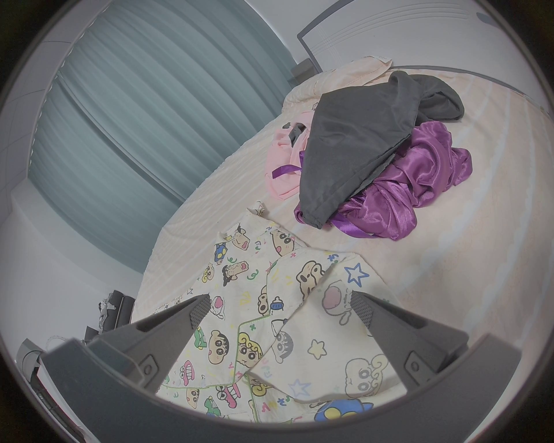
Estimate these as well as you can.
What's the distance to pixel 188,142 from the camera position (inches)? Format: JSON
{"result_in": 44.8}
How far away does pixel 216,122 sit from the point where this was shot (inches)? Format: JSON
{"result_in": 44.2}
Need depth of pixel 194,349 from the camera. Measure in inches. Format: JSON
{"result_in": 7.8}
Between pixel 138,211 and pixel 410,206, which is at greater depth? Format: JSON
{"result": "pixel 138,211"}
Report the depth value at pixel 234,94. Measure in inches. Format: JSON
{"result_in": 40.3}
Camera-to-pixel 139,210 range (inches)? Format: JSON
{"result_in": 51.1}
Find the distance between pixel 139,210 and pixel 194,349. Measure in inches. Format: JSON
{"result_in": 71.0}
